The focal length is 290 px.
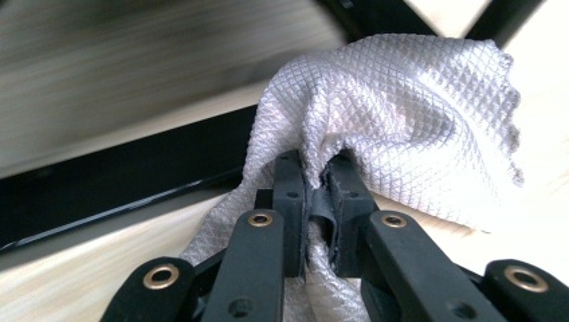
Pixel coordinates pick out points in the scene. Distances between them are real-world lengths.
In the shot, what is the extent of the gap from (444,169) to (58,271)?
13.1cm

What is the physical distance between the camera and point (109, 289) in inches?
3.76

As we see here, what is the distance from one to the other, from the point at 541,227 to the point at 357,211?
0.094 meters

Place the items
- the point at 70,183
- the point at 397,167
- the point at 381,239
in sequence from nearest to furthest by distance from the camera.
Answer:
the point at 381,239 → the point at 397,167 → the point at 70,183

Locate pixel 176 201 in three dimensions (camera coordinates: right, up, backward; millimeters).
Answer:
(-41, -16, -112)

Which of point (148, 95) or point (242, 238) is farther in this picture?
point (148, 95)

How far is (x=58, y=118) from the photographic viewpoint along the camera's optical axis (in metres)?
0.127

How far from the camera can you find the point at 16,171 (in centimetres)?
11.4

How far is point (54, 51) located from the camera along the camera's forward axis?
0.481 ft

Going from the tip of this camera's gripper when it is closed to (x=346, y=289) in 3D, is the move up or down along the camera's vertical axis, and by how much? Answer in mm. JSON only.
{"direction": "down", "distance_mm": 28}

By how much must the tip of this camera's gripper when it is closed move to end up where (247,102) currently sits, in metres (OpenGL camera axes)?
(-0.027, 0.034, -0.026)

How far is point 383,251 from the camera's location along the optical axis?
62 millimetres

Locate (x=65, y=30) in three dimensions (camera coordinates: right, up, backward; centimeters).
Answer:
(-11.7, 7.0, -15.5)

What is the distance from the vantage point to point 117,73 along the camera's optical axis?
0.467 ft

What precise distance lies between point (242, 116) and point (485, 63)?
0.093 meters

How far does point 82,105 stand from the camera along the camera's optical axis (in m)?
0.132

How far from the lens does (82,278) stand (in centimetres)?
9.7

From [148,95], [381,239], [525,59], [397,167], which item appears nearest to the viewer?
[381,239]

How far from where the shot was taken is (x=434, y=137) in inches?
3.57

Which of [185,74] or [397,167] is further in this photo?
[185,74]

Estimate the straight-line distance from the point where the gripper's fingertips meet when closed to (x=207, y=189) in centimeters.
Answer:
4.1

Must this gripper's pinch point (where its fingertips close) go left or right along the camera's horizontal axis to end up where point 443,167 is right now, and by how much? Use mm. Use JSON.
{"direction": "right", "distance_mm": 39}

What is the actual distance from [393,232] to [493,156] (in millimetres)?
57

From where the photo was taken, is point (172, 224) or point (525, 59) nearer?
point (172, 224)

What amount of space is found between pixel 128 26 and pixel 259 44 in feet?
0.241

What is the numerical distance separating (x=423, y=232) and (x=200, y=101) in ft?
0.358

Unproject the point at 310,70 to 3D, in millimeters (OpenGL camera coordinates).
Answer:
(9, 30, -95)
